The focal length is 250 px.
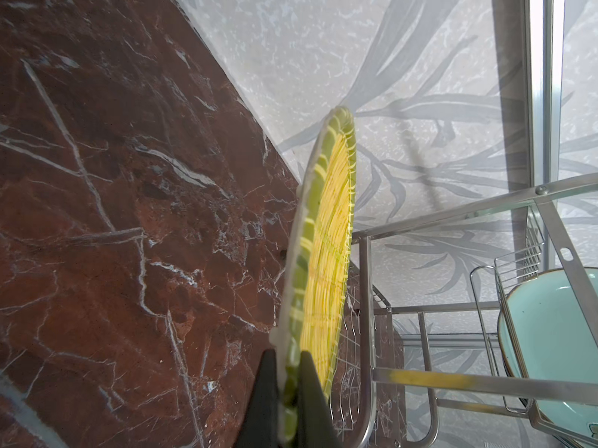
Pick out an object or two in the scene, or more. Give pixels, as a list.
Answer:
- yellow plate [327, 252]

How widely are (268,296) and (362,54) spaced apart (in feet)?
1.21

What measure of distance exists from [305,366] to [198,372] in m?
0.23

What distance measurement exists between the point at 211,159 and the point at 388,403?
73.0 centimetres

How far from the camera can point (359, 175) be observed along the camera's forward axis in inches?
20.77

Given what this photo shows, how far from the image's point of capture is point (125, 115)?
10.05 inches

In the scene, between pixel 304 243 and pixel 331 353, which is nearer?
pixel 304 243

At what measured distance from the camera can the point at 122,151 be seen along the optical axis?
0.805 feet

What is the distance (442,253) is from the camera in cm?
63.3

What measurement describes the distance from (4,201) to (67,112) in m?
0.09

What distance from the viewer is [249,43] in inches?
15.75

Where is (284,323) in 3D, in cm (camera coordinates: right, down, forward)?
(-0.5, 3.0, 8.1)

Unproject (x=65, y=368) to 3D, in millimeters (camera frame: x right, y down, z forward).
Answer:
(-171, 99, 181)

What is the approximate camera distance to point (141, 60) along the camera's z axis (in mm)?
283

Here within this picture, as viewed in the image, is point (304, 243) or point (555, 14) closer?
point (304, 243)

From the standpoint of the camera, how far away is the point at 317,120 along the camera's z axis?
463 millimetres

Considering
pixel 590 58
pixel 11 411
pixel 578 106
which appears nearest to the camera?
pixel 11 411

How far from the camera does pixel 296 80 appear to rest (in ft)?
1.39
